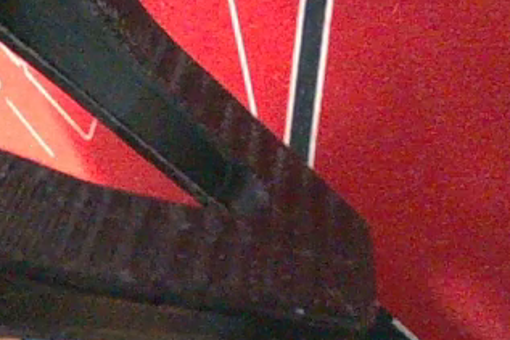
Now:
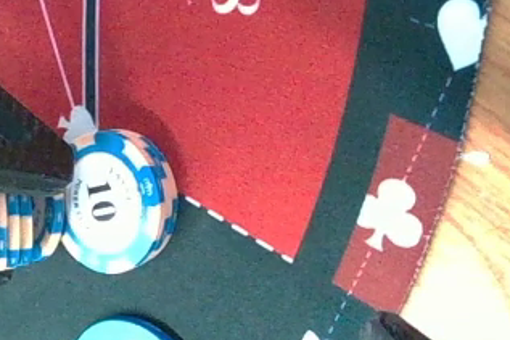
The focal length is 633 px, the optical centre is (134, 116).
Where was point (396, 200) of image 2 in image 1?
out of view
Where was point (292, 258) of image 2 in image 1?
out of view
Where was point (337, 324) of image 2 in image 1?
out of view
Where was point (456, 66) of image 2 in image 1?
out of view
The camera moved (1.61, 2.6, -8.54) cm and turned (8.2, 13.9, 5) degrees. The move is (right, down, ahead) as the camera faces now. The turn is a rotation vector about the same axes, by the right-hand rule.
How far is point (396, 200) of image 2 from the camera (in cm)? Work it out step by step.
In image 1: out of view, so can't triangulate
Depth ≈ 14.0 cm
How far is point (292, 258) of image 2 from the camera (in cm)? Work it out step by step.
In image 1: out of view, so can't triangulate
Depth ≈ 15.5 cm
